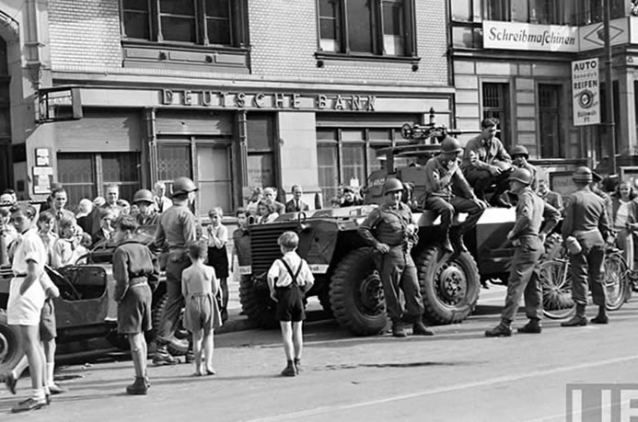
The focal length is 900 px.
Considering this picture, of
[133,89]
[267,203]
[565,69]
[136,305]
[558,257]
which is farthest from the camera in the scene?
[565,69]

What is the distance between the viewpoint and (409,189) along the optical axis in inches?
490

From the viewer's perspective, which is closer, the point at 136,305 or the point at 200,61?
the point at 136,305

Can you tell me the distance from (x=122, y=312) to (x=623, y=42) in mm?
21564

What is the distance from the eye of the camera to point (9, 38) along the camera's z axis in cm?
1767

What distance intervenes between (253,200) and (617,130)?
557 inches

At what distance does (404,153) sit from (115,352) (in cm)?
526

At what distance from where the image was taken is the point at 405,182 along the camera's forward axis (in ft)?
42.5

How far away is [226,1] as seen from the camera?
20.9m

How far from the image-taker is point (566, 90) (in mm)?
26793

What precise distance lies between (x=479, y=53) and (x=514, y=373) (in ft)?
58.8

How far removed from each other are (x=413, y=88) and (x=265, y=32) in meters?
4.52

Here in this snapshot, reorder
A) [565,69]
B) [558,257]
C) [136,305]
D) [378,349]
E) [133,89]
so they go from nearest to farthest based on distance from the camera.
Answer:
1. [136,305]
2. [378,349]
3. [558,257]
4. [133,89]
5. [565,69]

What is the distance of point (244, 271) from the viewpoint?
12.0 m

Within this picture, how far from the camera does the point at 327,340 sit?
10.9 metres

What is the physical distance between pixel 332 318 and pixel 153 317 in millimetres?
3415

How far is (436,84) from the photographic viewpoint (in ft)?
78.8

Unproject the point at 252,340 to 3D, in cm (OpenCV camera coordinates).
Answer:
(-83, 163, 1136)

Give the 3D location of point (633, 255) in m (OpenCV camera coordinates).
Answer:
(4.89, 0.69, 14.09)

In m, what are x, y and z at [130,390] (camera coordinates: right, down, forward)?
(-1.70, 1.62, 8.17)

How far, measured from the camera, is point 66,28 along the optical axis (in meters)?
18.3

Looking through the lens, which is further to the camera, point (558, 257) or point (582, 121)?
point (582, 121)

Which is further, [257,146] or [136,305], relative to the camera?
[257,146]
